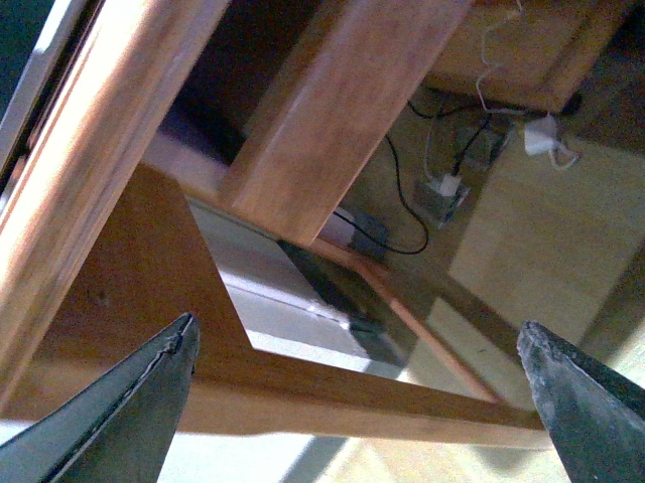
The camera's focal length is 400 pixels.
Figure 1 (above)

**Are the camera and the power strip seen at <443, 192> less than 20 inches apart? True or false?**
False

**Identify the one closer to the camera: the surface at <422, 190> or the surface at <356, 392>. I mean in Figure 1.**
surface at <356, 392>

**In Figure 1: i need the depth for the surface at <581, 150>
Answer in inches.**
30.1

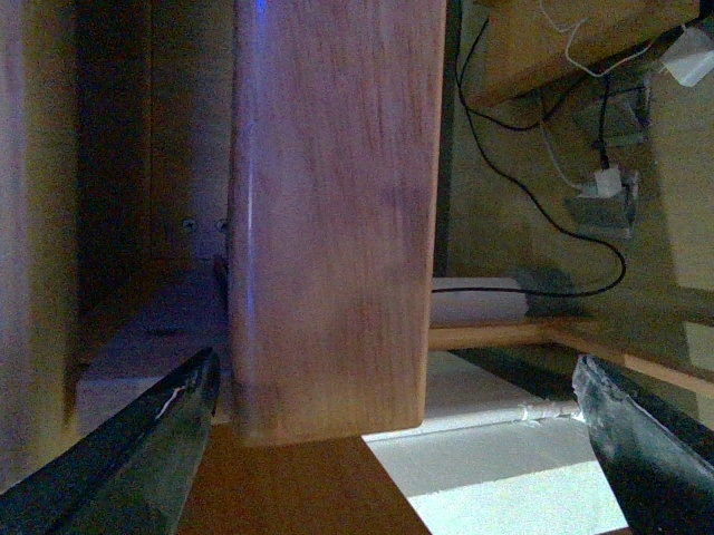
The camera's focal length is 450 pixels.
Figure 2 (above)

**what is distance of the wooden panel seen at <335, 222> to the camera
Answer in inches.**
3.6

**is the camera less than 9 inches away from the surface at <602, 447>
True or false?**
True

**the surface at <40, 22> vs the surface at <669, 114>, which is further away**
surface at <669, 114>

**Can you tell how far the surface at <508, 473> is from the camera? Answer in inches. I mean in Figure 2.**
21.0

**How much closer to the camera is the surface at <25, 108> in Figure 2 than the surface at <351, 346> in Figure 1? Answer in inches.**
28.7

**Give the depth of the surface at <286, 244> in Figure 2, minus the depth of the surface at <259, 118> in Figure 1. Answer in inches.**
-2.9

